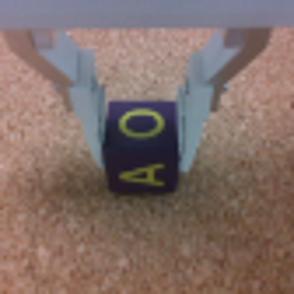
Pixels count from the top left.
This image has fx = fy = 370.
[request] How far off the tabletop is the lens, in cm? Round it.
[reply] 16 cm
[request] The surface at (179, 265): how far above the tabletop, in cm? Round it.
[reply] 0 cm
